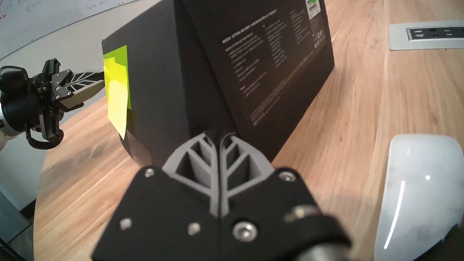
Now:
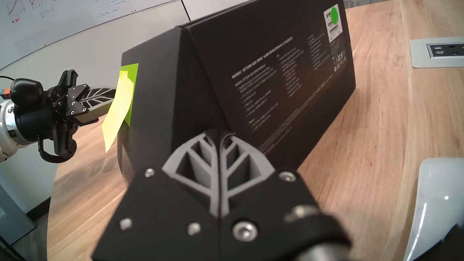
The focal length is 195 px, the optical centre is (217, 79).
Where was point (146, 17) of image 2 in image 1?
[134, 10]
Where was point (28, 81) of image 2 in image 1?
[13, 68]
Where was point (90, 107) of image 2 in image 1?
[75, 91]
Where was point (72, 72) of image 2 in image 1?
[55, 61]
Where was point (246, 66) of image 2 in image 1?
moved
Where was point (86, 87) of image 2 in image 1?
[69, 72]
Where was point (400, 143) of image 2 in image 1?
[372, 119]
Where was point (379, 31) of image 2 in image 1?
[360, 17]
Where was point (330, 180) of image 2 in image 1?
[300, 155]
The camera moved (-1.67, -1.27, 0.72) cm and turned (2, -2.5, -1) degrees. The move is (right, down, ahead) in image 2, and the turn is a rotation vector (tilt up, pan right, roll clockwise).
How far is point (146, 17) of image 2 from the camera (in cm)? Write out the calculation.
Match in image 1: (134, 10)
Lens distortion: small
Without the rotation = (134, 10) rotated by (-2, 2.5, 1) degrees = (146, 17)
Shift in x = 146 - 146 = 0 px, too small to triangulate
Depth ~ 203.9 cm
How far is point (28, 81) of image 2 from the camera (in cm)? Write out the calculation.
Match in image 1: (13, 68)
Lens distortion: too large to triangulate
Depth ~ 22.1 cm
